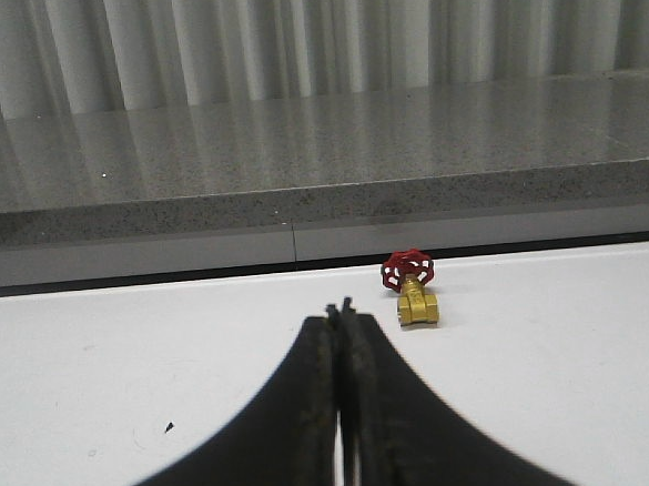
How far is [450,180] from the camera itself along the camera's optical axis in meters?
0.557

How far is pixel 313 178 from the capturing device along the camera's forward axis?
0.593 metres

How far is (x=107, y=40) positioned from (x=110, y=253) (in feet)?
2.245

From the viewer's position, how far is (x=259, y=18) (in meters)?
1.056

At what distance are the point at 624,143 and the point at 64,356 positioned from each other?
609 mm

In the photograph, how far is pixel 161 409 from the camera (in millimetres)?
417

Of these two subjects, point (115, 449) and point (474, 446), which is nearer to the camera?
point (474, 446)

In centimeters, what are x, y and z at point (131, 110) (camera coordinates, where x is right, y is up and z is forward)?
(-40.0, 27.5, 113.6)

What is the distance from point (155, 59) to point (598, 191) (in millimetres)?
904

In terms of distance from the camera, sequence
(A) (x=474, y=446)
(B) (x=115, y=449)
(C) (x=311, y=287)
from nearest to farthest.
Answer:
(A) (x=474, y=446)
(B) (x=115, y=449)
(C) (x=311, y=287)

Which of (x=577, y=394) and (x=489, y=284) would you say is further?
(x=489, y=284)

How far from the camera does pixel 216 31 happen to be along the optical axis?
109.3 cm

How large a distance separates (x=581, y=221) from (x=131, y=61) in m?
0.907

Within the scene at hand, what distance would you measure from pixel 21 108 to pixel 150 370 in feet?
2.937

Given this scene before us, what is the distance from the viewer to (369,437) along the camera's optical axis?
3.05 inches

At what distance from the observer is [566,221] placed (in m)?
0.593

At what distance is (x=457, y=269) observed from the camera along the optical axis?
1.882 feet

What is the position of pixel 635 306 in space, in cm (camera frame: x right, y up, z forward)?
(27.4, -5.6, 48.0)

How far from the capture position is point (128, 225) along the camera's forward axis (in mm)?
585

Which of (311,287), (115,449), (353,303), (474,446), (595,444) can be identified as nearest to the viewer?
(474,446)

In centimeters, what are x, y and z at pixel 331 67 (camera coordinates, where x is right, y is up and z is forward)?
(1.4, 36.4, 111.7)

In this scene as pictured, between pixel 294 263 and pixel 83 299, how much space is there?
227 mm
